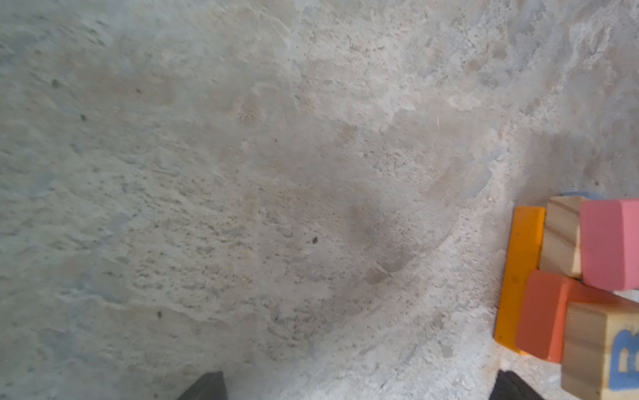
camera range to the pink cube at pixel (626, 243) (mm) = 98
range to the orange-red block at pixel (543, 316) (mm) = 114
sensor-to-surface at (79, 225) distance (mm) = 96
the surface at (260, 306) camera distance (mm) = 108
